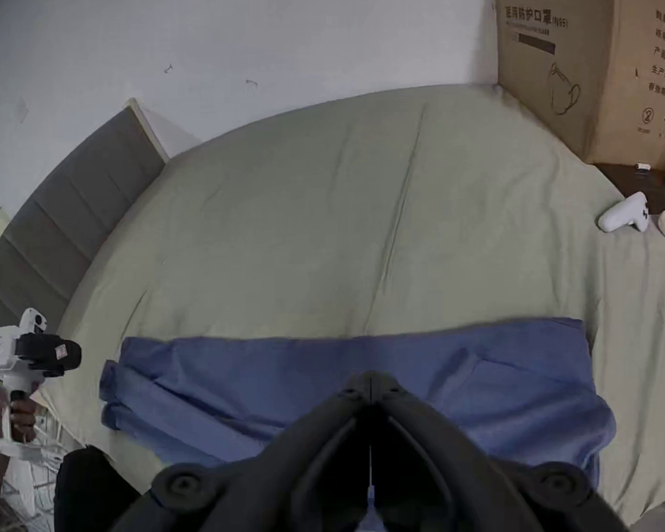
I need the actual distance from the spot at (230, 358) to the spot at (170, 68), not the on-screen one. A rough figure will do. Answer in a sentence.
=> The distance of the spot at (230, 358) from the spot at (170, 68) is about 1200 millimeters.
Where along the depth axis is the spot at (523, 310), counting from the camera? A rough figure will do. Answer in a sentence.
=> From the viewpoint of this photo, the spot at (523, 310) is 247 millimeters away.
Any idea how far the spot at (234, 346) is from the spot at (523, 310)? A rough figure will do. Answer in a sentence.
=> The distance separating the spot at (234, 346) and the spot at (523, 310) is roughly 352 millimeters.
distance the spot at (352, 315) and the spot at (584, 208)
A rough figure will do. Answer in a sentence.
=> The estimated distance from the spot at (584, 208) to the spot at (352, 315) is 405 millimeters.
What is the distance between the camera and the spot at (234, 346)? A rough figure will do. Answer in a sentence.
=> By my estimate, the spot at (234, 346) is 326 millimeters from the camera.
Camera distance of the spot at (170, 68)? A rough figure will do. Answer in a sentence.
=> Measured from the camera, the spot at (170, 68) is 806 millimeters away.
